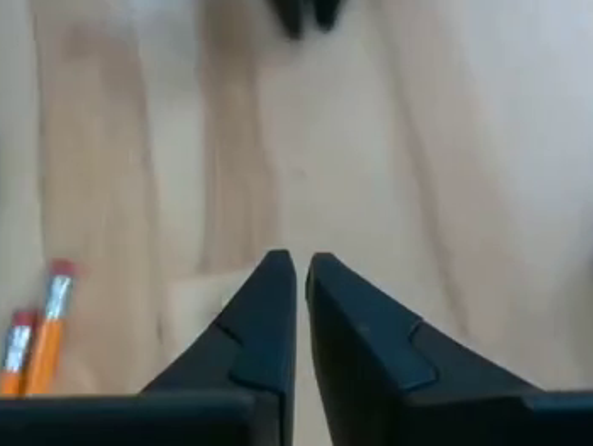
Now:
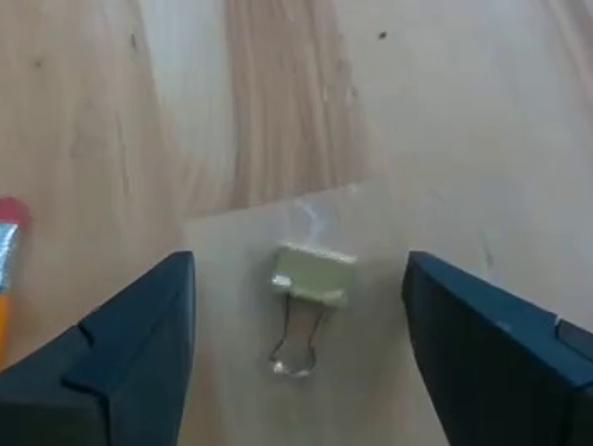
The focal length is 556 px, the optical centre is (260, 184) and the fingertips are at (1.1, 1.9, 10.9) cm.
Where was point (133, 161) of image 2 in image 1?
[140, 243]
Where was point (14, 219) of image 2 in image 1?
[67, 273]
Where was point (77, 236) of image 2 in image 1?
[104, 287]
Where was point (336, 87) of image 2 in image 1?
[269, 204]
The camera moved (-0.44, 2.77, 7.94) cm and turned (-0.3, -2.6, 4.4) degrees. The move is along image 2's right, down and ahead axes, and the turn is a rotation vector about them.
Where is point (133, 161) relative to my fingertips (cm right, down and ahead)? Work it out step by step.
In image 1: (140, 243)
Lens distortion: small
Without the rotation = (140, 243) rotated by (0.3, 2.6, -4.4) degrees = (171, 248)
Disparity in y = 248 - 161 = 87 px
Pixels from centre = 248 - 184 = 64 px
Depth = (focal length * move down - pixels from centre * move ahead) / disparity = (556 * 2.77 - 64 * 7.94) / 87 = (1540.12 - 508.16) / 87 = 1031.96 / 87 = 11.9 cm
Right of the camera = (x - centre x) * depth / focal length = (133 - 260) * 11.9 / 556 = -2.7 cm
Down from the camera = (y - centre y) * depth / focal length = (161 - 184) * 11.9 / 556 = -0.5 cm
From the fingertips = (right, down, depth) - fingertips = (-2.7, -0.5, 11.9) - (1.1, 1.9, 10.9) = (-3.8, -2.4, 1.0) cm
Between the fingers? no
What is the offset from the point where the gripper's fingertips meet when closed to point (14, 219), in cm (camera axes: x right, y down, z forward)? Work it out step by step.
In image 1: (67, 273)
Lens distortion: small
Without the rotation = (67, 273) rotated by (0.3, 2.6, -4.4) degrees = (102, 282)
Disparity in x = 102 - 14 = 88 px
Pixels from centre = 102 - 260 = -158 px
Depth = (focal length * move right - pixels from centre * move ahead) / disparity = (556 * (-0.44) - (-158) * 7.94) / 88 = (-244.64 - (-1254.52)) / 88 = 1009.88 / 88 = 11.5 cm
Right of the camera = (x - centre x) * depth / focal length = (14 - 260) * 11.5 / 556 = -5.1 cm
Down from the camera = (y - centre y) * depth / focal length = (219 - 184) * 11.5 / 556 = 0.7 cm
From the fingertips = (right, down, depth) - fingertips = (-5.1, 0.7, 11.5) - (1.1, 1.9, 10.9) = (-6.2, -1.2, 0.6) cm
Between the fingers? no
